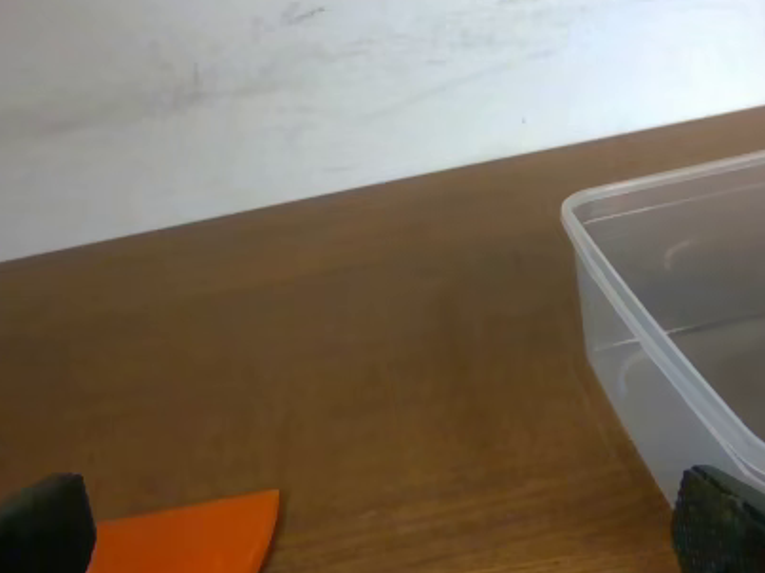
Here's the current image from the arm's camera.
> Suppose a hand presses on the camera-view right side of the orange scraper at <192, 545> and shoves it sideways; will the orange scraper at <192, 545> go toward the gripper or away from the gripper?
a. toward the gripper
b. away from the gripper
b
> From the middle of the image, which direction, right or left, should a sideways sweep go so that it meets the orange scraper at <192, 545> on its way to the border?
a. right
b. left
b
